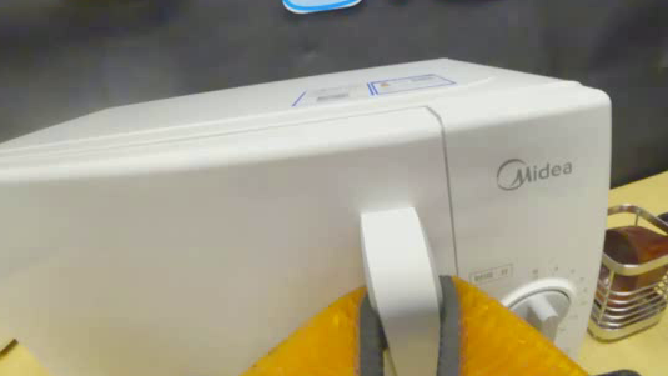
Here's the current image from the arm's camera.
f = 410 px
Where in the image do you see a microwave, and how far from the camera (in m)? (259, 210), 0.15 m
